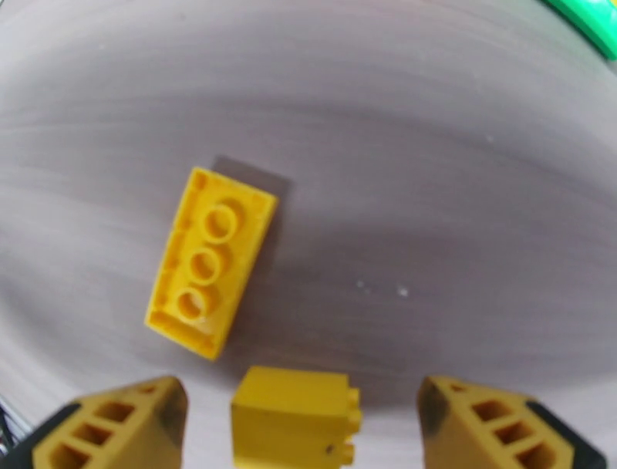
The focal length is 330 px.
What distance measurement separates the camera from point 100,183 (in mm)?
126

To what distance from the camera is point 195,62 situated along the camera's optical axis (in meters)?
0.120

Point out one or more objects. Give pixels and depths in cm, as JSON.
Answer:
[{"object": "yellow brick", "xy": [298, 423], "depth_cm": 8.6}]

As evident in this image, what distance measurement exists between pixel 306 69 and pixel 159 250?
0.095 meters

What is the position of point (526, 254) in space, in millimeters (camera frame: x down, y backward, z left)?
(7, -108, -91)

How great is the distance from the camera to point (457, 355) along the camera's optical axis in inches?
4.43

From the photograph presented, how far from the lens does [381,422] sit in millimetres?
116

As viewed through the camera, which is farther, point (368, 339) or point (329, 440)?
point (368, 339)

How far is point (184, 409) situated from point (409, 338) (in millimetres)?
86

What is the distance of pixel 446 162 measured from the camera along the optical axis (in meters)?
0.111

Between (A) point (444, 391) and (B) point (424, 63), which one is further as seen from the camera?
(B) point (424, 63)

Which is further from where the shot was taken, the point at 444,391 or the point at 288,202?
the point at 288,202

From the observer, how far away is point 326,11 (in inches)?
4.48

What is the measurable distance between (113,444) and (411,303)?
0.107 metres

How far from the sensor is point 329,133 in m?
0.115

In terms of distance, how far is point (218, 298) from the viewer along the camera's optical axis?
112mm

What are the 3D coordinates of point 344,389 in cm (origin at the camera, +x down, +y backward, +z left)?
(5.2, -10.2, -1.4)

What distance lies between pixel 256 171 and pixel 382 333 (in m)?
0.077
